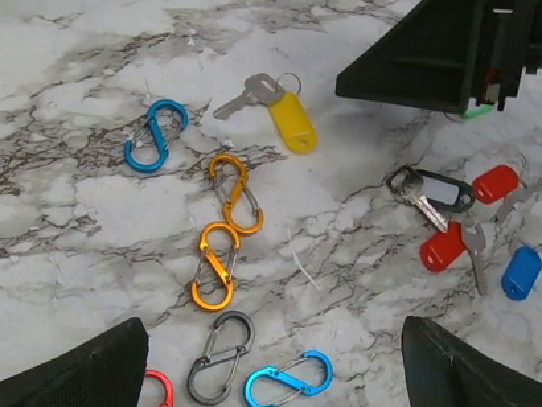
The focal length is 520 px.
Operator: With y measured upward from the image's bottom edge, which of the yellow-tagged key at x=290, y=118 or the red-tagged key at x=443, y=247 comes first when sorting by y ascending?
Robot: the red-tagged key
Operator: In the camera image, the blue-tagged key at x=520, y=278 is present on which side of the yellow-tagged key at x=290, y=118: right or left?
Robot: right
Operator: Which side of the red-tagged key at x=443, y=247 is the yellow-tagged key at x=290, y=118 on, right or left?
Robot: left
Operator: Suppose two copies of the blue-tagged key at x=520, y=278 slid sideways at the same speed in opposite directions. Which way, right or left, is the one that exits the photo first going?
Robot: right
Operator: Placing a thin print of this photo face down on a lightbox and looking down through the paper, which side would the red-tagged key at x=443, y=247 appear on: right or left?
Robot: left
